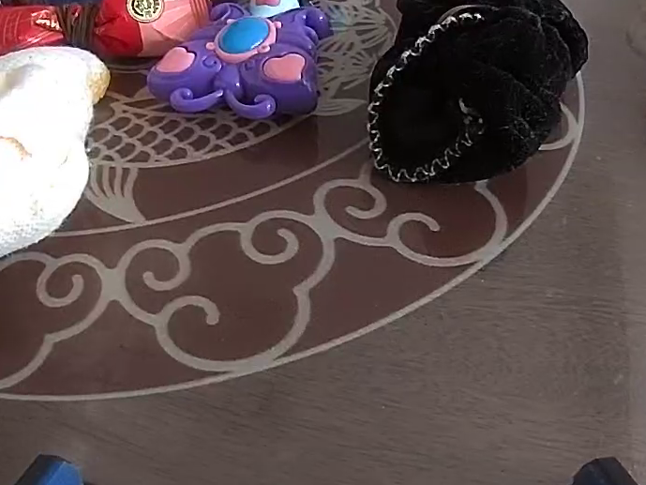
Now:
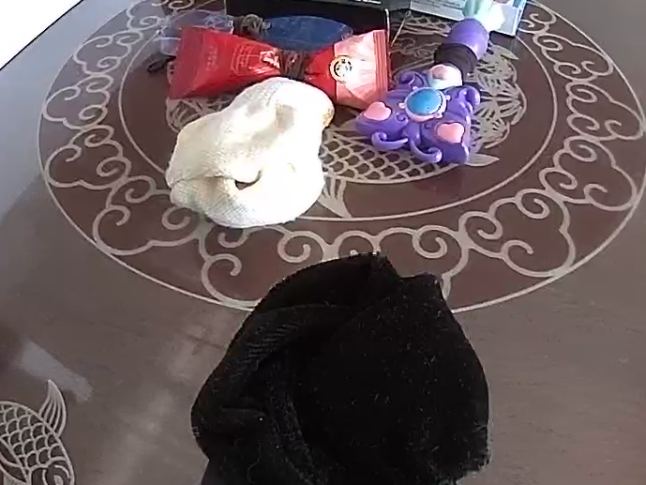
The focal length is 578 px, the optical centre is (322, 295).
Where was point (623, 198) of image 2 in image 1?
[558, 131]
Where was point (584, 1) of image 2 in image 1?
out of view
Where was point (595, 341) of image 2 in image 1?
[568, 356]
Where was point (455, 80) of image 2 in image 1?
[289, 4]
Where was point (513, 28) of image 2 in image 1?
out of view
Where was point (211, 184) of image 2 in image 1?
out of view
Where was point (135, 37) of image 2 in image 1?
out of view
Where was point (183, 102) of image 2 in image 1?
out of view
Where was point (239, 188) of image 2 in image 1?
out of view
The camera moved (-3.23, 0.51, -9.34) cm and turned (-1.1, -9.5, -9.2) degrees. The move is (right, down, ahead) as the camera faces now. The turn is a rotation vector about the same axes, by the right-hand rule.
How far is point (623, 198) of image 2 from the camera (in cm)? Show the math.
Same point in image 1: (558, 131)
Lens distortion: too large to triangulate
Depth ≈ 25.5 cm
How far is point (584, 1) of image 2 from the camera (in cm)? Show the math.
Same point in image 1: out of view, so can't triangulate
Depth ≈ 36.7 cm
